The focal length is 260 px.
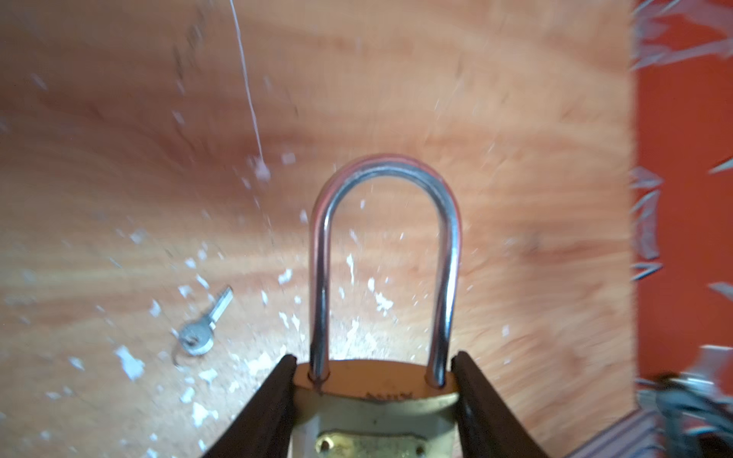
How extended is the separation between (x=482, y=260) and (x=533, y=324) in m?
0.115

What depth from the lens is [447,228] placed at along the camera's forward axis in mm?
75

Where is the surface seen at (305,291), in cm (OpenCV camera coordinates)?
(-5.3, 5.3, 20.4)

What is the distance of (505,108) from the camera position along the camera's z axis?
0.292 metres

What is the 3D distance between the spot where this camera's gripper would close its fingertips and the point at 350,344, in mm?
135

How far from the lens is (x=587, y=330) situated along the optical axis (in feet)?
1.179

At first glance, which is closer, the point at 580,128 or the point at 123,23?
the point at 123,23

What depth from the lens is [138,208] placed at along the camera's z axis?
0.532 ft

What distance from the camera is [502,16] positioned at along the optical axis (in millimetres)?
288

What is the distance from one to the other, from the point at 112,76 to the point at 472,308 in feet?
1.105

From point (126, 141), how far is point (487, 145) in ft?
1.005

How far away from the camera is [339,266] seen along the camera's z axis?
0.215m

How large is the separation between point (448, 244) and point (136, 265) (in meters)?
0.193

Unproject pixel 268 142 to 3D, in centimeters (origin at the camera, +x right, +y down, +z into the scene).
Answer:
(-7.8, -5.5, 19.2)

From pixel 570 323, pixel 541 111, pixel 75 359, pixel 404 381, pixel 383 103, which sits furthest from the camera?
pixel 570 323

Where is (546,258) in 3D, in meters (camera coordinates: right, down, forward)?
(0.218, 0.045, 0.323)

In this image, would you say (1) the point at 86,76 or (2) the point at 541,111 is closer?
(1) the point at 86,76

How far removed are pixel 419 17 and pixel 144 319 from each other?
1.039ft

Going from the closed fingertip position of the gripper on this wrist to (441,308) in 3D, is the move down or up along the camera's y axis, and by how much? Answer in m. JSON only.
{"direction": "up", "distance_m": 0.025}

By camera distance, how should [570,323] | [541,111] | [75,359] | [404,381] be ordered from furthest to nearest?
1. [570,323]
2. [541,111]
3. [75,359]
4. [404,381]

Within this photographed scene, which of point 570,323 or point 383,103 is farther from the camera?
point 570,323

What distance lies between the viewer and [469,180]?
27.1 cm

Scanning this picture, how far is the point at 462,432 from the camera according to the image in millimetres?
62

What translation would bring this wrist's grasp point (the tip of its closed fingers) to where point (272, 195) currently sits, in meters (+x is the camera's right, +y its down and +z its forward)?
(-0.075, -0.068, 0.100)

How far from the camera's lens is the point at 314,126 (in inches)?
8.09

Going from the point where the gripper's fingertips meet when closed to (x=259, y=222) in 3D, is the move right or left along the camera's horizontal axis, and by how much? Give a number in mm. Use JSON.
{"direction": "left", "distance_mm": 83}

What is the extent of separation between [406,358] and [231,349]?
0.149 m
